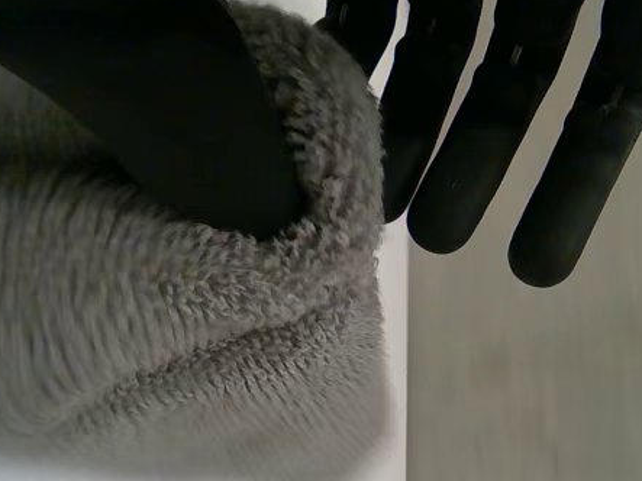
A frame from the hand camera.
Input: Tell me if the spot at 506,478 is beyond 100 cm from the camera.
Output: Nope.
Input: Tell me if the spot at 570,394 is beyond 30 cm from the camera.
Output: Yep.
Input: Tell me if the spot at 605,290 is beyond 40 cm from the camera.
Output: Yep.
